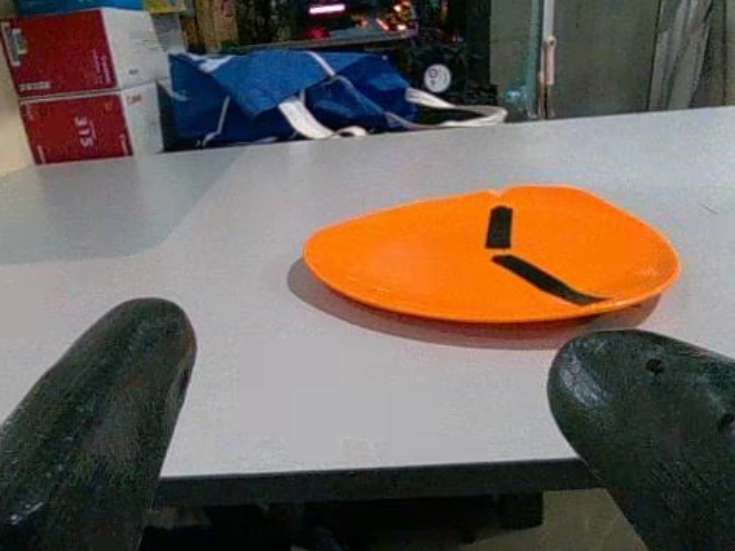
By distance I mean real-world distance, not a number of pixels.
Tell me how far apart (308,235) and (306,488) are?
0.974 ft

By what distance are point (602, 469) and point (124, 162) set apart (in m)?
0.908

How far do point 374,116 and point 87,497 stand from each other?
39.54 inches

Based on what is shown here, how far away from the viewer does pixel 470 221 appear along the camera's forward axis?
508mm

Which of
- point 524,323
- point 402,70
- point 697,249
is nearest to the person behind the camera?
point 524,323

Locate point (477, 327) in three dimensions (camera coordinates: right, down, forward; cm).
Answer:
(6.1, 3.0, 34.4)

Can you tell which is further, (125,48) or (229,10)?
(229,10)

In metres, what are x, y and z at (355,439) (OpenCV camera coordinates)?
(-0.005, 0.070, 0.261)

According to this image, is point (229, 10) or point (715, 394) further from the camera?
point (229, 10)

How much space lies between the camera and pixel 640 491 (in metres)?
0.082

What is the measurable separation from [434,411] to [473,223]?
10.07 inches

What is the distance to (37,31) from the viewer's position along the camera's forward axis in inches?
34.77

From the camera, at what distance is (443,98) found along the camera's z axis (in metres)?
1.172

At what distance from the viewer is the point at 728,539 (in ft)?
0.219

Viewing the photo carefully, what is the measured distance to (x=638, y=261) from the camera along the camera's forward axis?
0.398 metres

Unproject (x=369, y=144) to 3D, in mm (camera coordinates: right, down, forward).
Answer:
(4, -177, 864)

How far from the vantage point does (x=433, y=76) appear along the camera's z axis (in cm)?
117.0

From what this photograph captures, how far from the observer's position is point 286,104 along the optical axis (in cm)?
99.2

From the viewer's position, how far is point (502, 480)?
0.242m

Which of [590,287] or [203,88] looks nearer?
[590,287]

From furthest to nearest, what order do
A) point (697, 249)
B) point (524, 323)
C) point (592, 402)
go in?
point (697, 249), point (524, 323), point (592, 402)

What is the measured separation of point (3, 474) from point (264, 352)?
0.279m

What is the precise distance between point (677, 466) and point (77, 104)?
3.292ft
